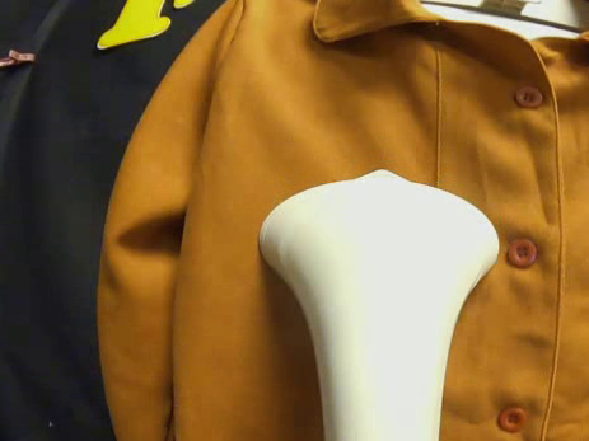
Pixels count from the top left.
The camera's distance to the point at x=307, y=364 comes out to 185mm.
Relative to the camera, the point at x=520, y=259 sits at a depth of 174mm.
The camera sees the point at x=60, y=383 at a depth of 664mm.
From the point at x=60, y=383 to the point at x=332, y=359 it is 780mm.
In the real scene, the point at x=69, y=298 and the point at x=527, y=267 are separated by 722mm, point to point.
